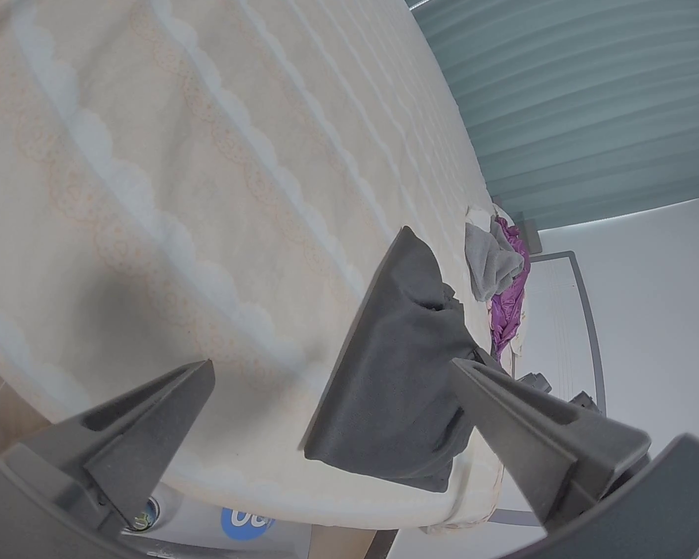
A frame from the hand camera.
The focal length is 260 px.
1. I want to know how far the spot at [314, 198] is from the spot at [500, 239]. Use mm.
My estimate is 595 mm.
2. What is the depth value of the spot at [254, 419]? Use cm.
I'd estimate 11.8 cm.
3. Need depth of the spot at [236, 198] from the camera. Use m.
Somewhere near 0.119 m.
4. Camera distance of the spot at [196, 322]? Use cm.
It's 9.9 cm away.
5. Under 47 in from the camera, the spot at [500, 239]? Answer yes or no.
yes
